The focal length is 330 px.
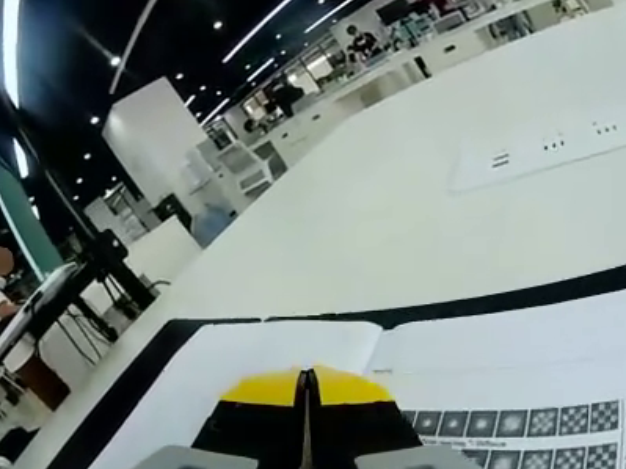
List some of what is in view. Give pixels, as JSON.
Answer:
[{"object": "printed page", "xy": [571, 425]}, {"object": "blank sheet", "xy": [243, 369]}]

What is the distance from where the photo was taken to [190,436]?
150mm

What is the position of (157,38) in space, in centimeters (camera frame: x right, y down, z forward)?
(-199.5, -253.9, 340.3)

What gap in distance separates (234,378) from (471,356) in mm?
135

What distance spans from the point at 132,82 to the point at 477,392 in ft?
16.73

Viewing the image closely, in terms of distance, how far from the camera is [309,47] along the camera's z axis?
495.4 centimetres

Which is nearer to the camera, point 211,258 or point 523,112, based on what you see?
point 523,112

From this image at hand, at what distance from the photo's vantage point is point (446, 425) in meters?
0.08

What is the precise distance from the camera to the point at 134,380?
0.26 meters

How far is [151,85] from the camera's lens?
4.11 m

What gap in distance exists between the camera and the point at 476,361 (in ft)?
0.32

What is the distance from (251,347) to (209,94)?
5.63 m

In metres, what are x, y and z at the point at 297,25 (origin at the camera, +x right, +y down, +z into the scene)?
(-0.238, -3.510, 4.791)

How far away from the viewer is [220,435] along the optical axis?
0.07m

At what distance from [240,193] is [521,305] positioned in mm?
3413

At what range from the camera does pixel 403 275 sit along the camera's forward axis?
0.18 m

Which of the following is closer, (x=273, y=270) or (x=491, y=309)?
(x=491, y=309)

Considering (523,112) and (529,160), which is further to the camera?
(523,112)
